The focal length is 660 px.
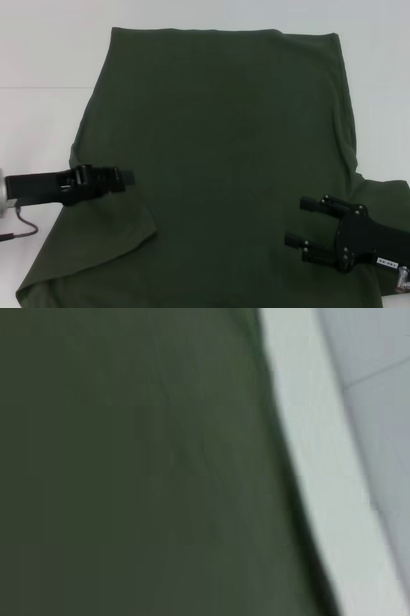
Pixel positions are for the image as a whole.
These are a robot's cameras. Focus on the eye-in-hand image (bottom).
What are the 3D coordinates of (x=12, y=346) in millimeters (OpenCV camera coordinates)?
(-94, -56, 324)

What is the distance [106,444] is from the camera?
0.367 m

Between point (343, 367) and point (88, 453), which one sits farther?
point (343, 367)

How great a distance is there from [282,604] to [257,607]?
0.152 feet

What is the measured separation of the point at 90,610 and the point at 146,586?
51 mm

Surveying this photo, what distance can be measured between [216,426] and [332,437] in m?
0.381

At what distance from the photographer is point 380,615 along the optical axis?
0.738m

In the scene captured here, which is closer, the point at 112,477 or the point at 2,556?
the point at 2,556

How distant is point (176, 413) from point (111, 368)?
0.073 metres

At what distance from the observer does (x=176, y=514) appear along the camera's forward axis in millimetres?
406

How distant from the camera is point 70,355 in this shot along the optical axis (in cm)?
36.9

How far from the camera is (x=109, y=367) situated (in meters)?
0.404

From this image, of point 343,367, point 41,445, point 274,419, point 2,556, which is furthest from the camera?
point 343,367

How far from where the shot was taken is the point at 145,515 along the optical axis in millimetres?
373

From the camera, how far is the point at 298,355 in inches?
34.17

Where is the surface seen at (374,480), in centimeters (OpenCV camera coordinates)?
(24.5, 2.7, 96.2)

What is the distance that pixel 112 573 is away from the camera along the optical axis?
325 millimetres
